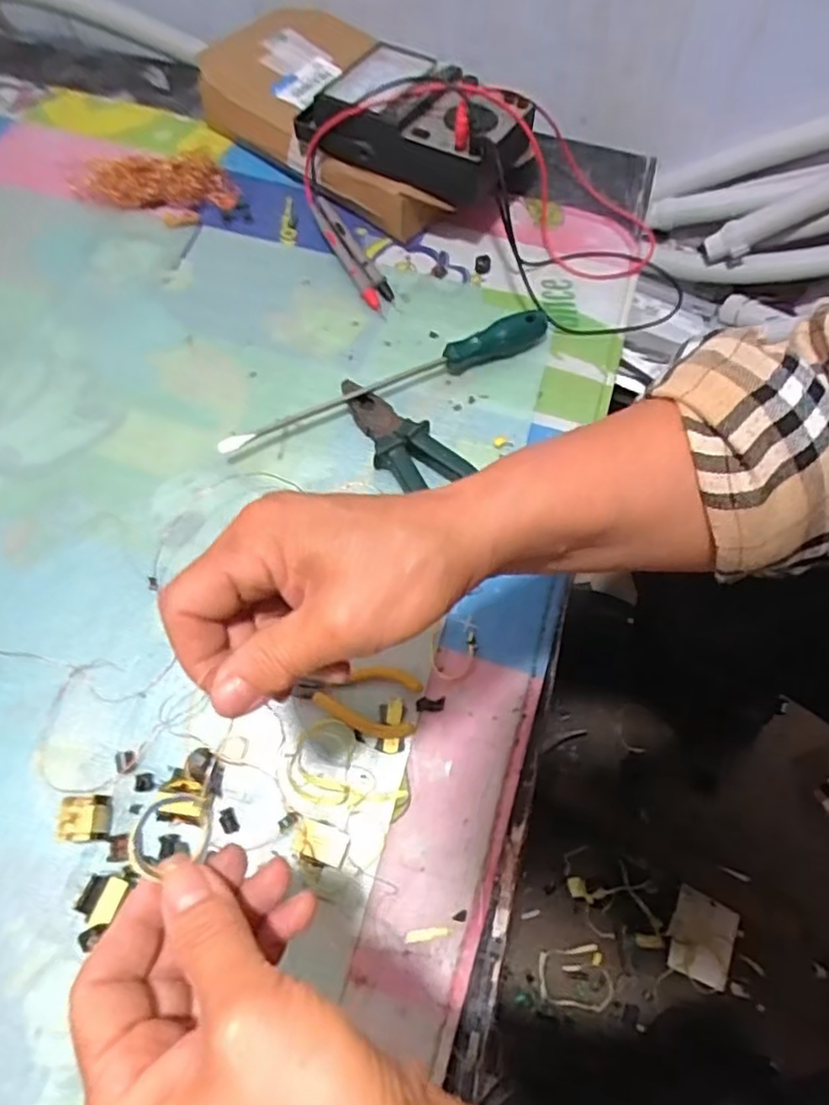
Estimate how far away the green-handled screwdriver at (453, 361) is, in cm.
54.9
